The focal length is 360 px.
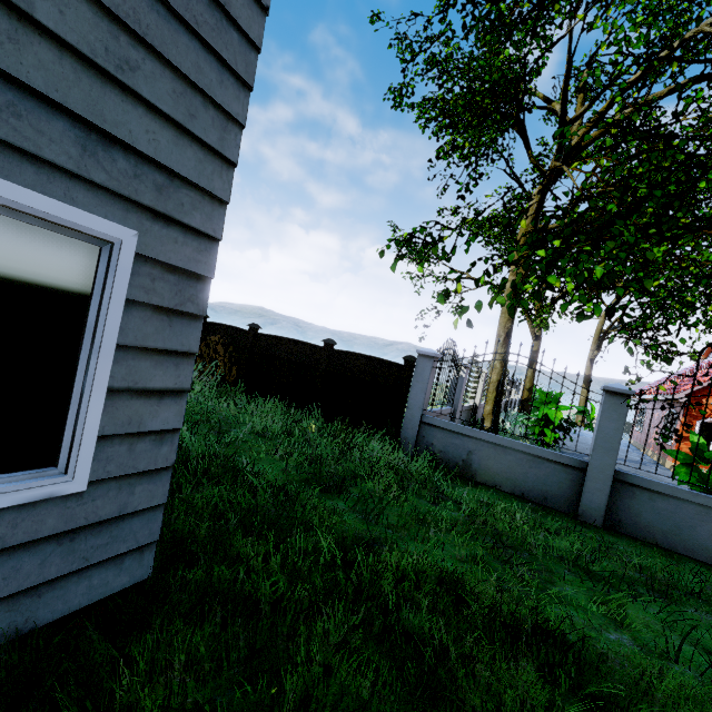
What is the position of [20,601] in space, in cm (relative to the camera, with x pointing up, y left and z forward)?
(-121, 165, 175)

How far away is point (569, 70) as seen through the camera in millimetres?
6953

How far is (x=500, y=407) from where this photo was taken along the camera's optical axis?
474 inches

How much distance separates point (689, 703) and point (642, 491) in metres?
4.17

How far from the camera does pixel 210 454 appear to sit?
17.3 ft

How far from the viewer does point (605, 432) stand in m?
5.82

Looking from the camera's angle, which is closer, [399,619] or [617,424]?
[399,619]

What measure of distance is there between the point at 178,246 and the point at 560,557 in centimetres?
523

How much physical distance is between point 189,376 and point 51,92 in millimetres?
1496

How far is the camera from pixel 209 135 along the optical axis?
2115mm

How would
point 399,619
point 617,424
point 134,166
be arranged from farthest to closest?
1. point 617,424
2. point 399,619
3. point 134,166

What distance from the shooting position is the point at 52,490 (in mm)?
1769

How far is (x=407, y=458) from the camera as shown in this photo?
6586 millimetres

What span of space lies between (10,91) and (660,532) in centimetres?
820

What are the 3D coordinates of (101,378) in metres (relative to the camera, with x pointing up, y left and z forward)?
(-0.12, 1.33, 1.86)

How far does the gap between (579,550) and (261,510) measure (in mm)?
4154

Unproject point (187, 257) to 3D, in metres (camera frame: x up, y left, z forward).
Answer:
(0.59, 1.01, 2.14)

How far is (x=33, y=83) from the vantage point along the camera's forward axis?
1.44 m

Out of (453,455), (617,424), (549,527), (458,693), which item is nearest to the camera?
(458,693)

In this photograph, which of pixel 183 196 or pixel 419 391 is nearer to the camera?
pixel 183 196

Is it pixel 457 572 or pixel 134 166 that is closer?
pixel 134 166

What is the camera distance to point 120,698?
168cm

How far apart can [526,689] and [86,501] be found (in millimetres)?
2951
